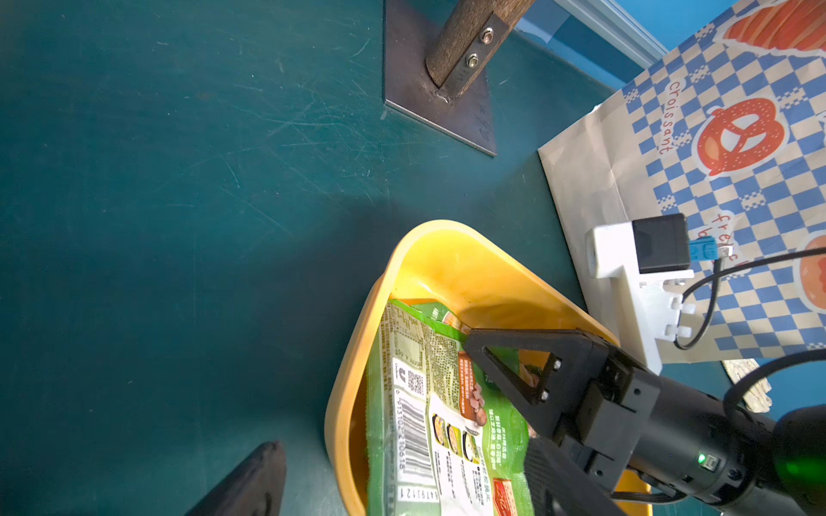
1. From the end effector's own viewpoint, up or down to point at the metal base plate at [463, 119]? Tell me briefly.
Direction: up.
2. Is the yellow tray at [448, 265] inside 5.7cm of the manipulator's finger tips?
No
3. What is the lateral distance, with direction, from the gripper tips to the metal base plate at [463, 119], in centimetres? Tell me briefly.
5.7cm to the right to line up with the metal base plate at [463, 119].
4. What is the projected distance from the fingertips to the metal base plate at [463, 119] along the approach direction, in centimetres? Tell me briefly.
Around 27.3cm forward.
